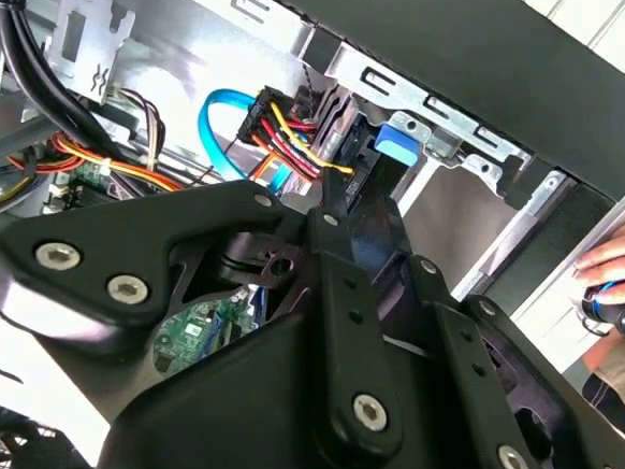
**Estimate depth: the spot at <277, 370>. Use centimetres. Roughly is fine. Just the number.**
7

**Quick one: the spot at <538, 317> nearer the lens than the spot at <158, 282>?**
no

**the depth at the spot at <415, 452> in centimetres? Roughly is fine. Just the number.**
7

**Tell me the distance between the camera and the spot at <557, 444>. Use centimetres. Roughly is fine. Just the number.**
9

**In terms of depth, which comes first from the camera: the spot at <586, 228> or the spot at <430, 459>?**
spot at <430, 459>

